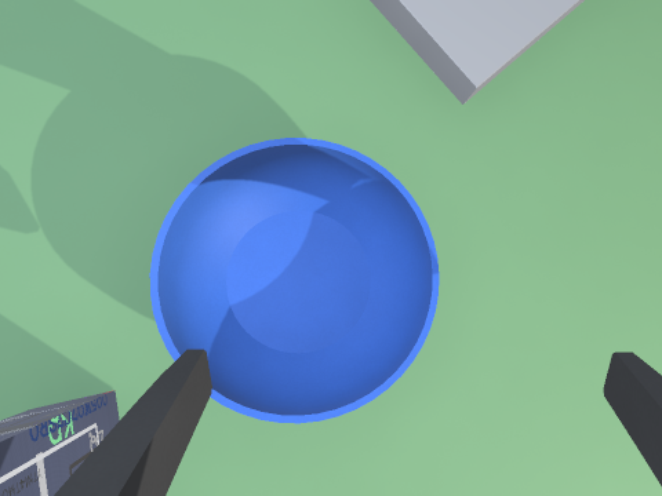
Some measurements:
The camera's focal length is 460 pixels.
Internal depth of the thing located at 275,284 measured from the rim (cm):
2.9
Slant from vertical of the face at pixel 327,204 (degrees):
50
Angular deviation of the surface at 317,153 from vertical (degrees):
9
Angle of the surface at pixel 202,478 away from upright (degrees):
90
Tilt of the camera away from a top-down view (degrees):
9
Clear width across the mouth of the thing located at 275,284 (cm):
8.7
